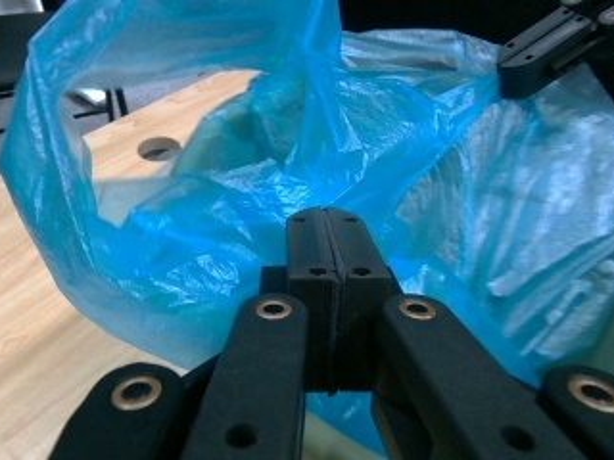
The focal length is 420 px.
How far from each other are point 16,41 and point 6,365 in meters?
1.031

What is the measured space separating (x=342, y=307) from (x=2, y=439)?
292 mm

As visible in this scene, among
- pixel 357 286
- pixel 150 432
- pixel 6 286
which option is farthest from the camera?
pixel 6 286

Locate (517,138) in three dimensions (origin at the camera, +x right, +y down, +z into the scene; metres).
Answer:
(0.101, -0.044, 0.207)

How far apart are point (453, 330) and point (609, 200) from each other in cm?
16.5

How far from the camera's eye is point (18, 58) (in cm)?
92.9

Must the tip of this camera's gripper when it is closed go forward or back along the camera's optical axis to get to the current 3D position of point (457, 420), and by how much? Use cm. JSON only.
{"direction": "back", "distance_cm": 6.3}

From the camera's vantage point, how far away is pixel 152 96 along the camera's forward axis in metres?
1.685

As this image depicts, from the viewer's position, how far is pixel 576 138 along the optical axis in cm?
20.5

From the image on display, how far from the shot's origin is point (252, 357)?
6.0cm

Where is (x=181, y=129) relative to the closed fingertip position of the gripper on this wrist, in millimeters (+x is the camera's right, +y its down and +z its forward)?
(-161, -134, 402)

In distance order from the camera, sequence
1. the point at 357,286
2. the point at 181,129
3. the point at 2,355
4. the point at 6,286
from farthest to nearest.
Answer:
the point at 181,129
the point at 6,286
the point at 2,355
the point at 357,286

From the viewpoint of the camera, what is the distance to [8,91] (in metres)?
0.890

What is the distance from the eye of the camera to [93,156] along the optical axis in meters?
0.458

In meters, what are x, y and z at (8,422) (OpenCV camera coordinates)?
(-0.197, 0.128, 0.262)

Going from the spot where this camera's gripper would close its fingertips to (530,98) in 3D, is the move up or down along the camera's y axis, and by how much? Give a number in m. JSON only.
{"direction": "up", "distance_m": 0.073}

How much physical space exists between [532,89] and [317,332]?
0.186 m

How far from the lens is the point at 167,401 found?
5.3 cm

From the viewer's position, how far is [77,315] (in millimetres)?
321

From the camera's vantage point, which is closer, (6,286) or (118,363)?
(118,363)

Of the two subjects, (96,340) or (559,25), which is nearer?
(559,25)

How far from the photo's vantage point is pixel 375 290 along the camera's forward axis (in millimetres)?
81

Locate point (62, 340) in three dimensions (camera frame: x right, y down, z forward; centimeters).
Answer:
(-18.6, 8.4, 30.5)

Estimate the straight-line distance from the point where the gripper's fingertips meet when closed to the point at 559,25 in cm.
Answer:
17.5

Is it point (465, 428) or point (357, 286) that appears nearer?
point (465, 428)

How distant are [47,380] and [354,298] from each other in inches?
11.62
